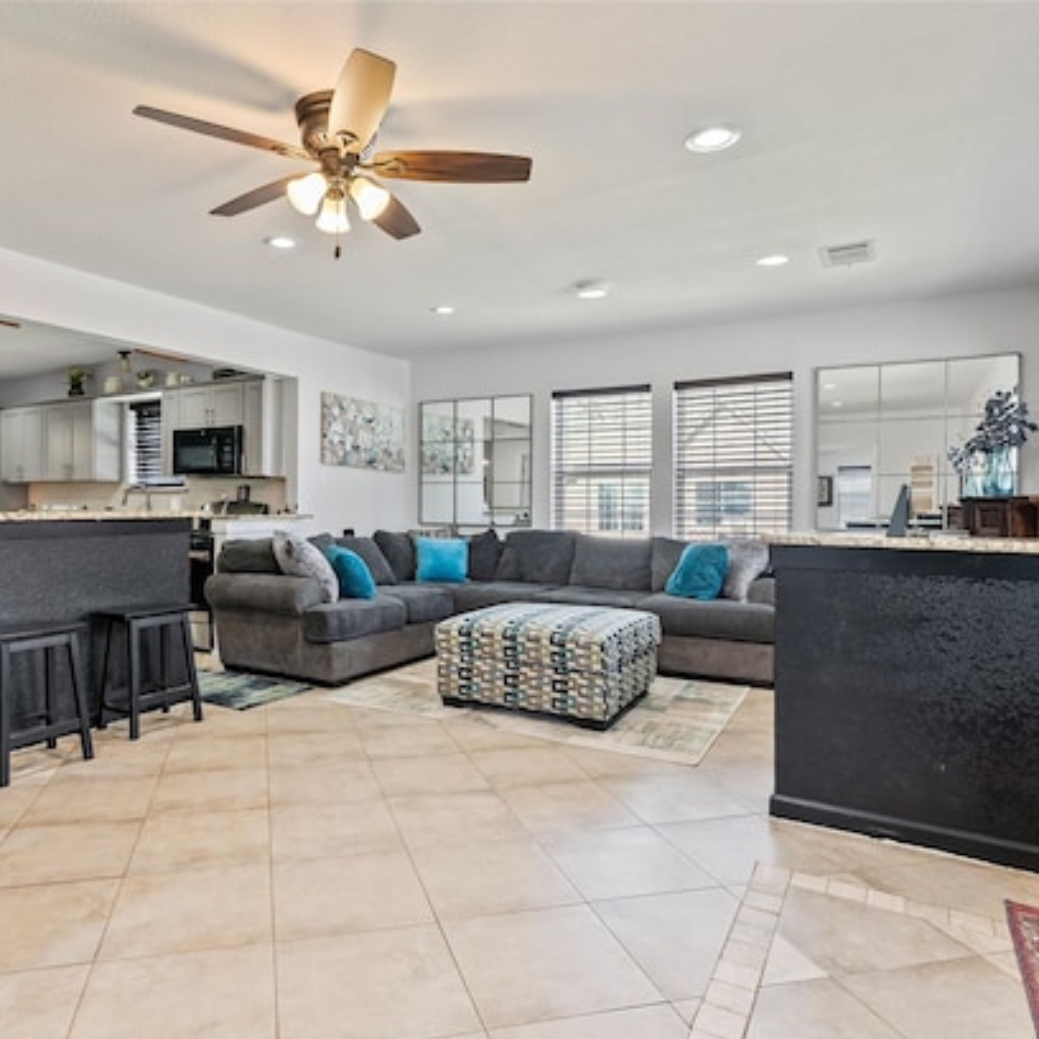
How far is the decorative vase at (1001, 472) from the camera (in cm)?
432.8
